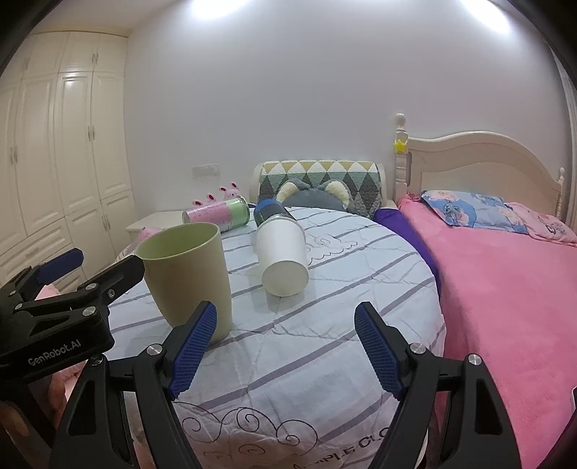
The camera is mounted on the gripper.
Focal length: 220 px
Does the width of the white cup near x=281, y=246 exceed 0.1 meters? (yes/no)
No.

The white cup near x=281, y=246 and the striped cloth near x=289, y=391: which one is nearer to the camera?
The striped cloth.

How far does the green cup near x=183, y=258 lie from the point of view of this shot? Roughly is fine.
Approx. 14 centimeters.

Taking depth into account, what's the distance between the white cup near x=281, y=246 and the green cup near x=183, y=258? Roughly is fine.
Approx. 12 centimeters.

